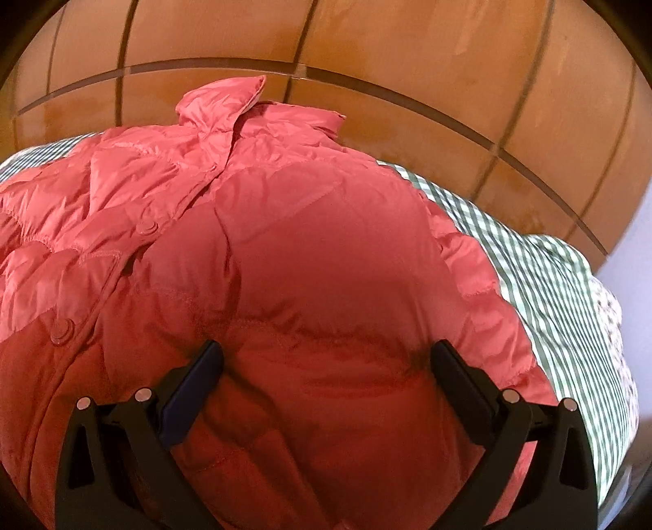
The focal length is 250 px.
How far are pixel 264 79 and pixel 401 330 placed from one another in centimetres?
29.8

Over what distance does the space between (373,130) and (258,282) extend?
0.385 meters

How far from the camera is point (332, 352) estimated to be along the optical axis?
0.346 feet

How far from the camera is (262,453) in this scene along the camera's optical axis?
0.077 meters

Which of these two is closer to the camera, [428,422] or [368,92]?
[428,422]

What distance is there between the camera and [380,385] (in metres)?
0.099

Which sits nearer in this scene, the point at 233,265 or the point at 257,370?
the point at 257,370

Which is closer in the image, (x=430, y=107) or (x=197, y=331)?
(x=197, y=331)

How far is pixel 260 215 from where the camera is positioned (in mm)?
145

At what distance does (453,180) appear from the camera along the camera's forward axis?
1.420ft

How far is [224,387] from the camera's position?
9.3 cm

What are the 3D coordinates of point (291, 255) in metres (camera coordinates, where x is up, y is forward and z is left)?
(0.011, 0.131, 0.016)

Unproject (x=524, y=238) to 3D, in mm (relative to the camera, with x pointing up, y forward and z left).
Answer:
(84, 416, -443)

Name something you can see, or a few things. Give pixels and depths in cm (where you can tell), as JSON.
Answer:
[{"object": "jacket", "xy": [310, 261], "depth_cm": 12.9}, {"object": "bed", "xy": [542, 277]}, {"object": "wooden wall panels", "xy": [408, 53]}]

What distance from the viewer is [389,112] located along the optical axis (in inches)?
13.80

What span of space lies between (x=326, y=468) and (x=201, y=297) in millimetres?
96

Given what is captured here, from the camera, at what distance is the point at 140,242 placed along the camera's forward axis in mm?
127

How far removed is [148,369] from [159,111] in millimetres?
502
